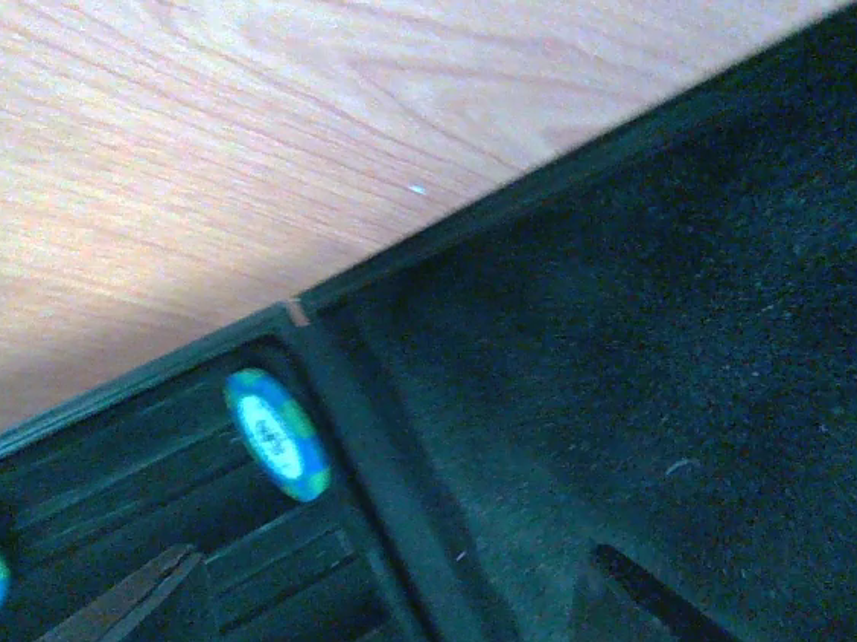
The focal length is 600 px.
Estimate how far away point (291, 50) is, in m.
0.184
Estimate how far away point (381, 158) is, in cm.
19.2
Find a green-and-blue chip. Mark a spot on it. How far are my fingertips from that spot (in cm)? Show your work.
Where the fingertips would meet: pixel (390, 575), depth ≈ 9.5 cm
Green-and-blue chip: pixel (273, 422), depth ≈ 15.8 cm
Ahead = object depth − fingertip depth = 15.8 − 9.5 = 6.3 cm
Right of the fingertips ≈ -3.0 cm
Down from the fingertips ≈ -1.9 cm
Distance = √(ahead² + right² + down²) = √(6.3² + (-3.0)² + (-1.9)²) = 7.2 cm
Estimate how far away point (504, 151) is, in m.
0.202
